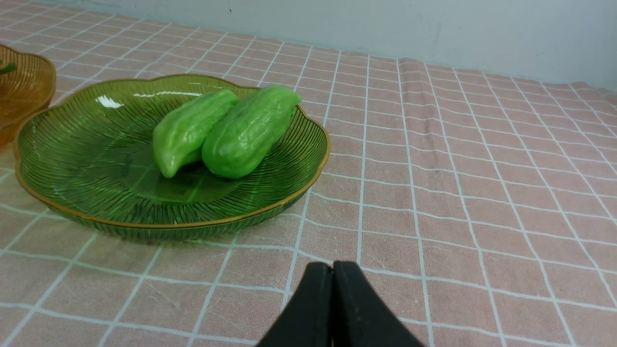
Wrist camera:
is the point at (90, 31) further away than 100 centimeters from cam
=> No
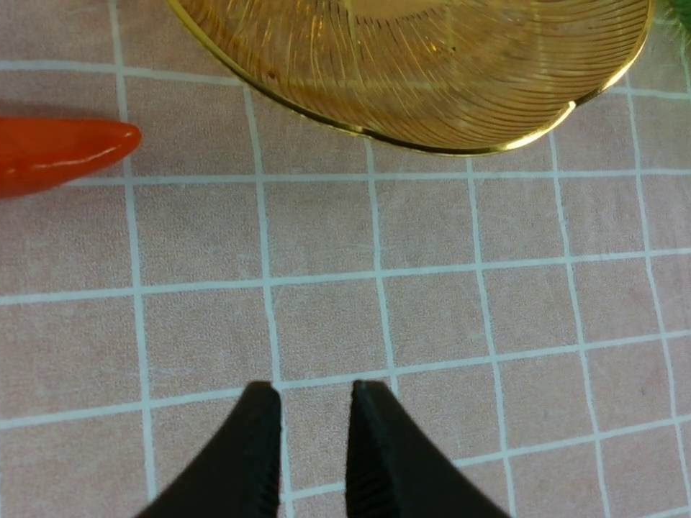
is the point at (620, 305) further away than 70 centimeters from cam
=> No
